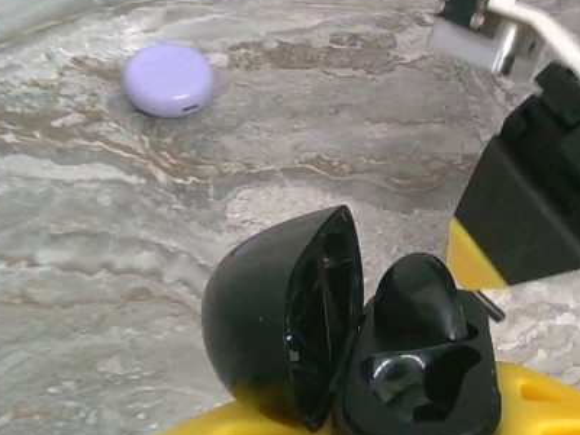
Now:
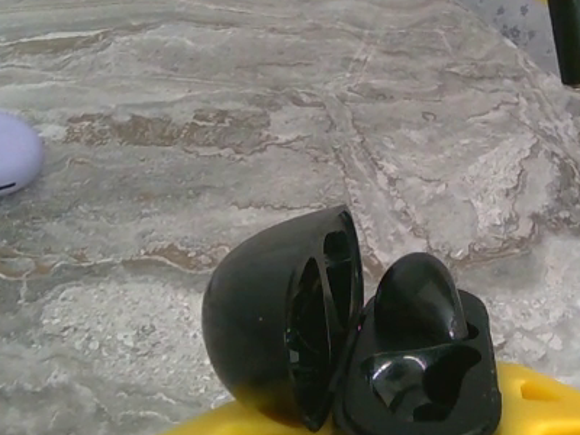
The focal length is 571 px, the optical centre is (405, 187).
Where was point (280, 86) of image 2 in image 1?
[404, 7]
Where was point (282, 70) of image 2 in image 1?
out of view
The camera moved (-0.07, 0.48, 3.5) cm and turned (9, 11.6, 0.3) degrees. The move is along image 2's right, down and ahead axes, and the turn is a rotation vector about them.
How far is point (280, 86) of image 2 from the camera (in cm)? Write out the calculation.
Match in image 1: (404, 7)
Lens distortion: small
With the camera's turn undone = (404, 7) rotated by (-9, -11.6, -0.3) degrees = (288, 100)
Parallax in y = 100 − 86 = 14 px
Pixels from centre = 100 − 187 = -87 px
Depth = (focal length × move down − pixels from centre × move ahead) / parallax = (571 × 0.48 − (-87) × 3.5) / 14 = (274.08 − (-304.5)) / 14 = 578.58 / 14 = 41.3 cm
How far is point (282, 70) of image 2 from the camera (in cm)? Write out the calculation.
Match in image 1: out of view, so can't triangulate
Estimated depth ≈ 43.2 cm
